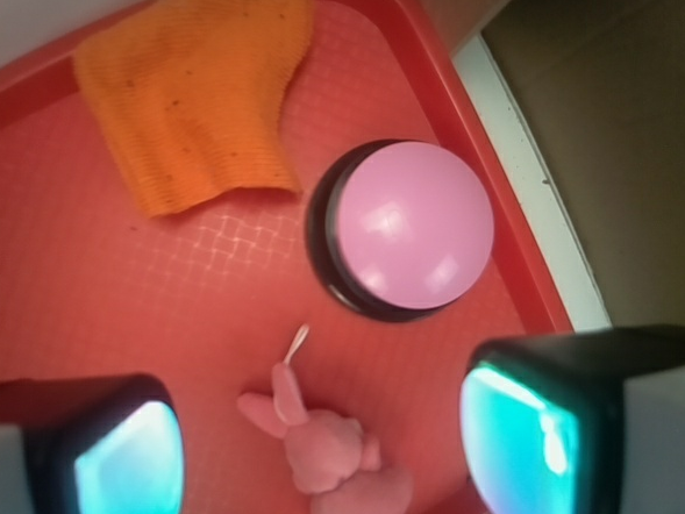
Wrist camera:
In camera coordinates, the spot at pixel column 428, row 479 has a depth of 19.7 centimetres.
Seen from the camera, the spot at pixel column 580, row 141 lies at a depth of 19.8 centimetres.
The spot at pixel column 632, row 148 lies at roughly 17.6 centimetres from the camera.
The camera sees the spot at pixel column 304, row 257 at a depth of 18.4 centimetres.
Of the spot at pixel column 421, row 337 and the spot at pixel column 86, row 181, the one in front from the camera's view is the spot at pixel column 86, row 181.
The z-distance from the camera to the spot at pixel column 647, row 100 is 16.0 centimetres.
